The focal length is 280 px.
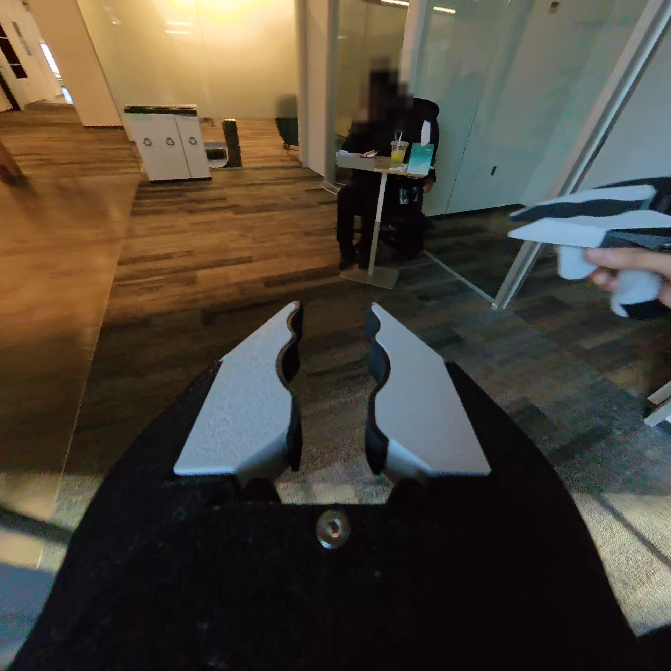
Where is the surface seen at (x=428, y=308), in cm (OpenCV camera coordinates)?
(64.6, -18.9, 196.1)

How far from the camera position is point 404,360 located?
0.096m

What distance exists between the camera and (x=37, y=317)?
5.593 feet

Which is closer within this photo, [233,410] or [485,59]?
[233,410]

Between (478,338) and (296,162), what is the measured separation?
461.8 cm

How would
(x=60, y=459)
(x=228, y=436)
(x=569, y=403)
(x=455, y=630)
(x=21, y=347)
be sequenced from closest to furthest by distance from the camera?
(x=455, y=630), (x=228, y=436), (x=60, y=459), (x=569, y=403), (x=21, y=347)

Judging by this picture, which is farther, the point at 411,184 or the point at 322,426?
the point at 411,184

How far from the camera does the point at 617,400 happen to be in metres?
1.446

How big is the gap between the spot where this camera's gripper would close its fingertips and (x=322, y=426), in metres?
1.194

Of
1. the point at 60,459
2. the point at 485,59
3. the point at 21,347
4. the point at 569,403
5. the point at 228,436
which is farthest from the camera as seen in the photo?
the point at 485,59

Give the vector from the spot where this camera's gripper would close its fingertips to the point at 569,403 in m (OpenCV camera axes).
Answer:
(1.180, 0.358, 1.269)

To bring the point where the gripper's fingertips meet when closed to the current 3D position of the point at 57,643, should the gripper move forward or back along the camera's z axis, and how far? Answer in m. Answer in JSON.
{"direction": "back", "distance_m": 0.112}

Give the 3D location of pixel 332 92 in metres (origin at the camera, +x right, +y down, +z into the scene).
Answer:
(-0.040, -2.899, 3.363)

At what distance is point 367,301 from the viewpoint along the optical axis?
1993 mm

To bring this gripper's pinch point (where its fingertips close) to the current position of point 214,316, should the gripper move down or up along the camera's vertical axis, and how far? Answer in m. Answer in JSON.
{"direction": "up", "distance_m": 0.107}

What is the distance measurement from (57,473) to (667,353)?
3.182 metres

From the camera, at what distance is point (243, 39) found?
3.609 metres

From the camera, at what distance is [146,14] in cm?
317.4

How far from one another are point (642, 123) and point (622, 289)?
3.813m

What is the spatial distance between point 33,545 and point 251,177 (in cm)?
439.0

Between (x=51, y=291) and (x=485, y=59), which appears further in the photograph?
(x=485, y=59)

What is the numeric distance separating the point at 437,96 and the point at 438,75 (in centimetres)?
13.3

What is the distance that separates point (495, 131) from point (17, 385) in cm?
407.5

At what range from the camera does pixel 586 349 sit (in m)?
1.724

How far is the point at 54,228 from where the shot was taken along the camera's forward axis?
2614mm

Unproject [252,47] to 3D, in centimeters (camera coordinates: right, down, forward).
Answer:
(-108.7, -377.4, 368.7)

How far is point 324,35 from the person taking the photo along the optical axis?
10.714 ft
